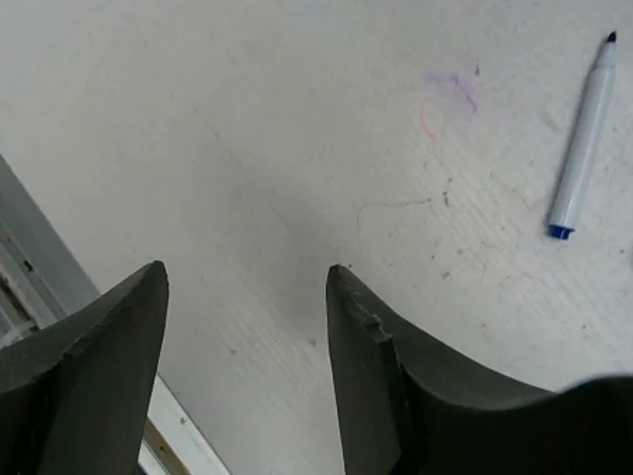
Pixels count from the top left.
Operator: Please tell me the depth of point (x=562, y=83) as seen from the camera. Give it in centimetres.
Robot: 24.5 centimetres from the camera.
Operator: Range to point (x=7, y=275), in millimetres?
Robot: 281 millimetres.
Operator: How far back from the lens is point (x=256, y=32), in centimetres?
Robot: The depth is 25.7 centimetres.
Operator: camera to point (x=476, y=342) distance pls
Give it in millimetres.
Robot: Roughly 250 millimetres.
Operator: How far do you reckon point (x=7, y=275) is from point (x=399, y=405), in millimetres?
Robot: About 269 millimetres.
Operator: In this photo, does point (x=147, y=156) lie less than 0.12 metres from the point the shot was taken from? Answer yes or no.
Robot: no
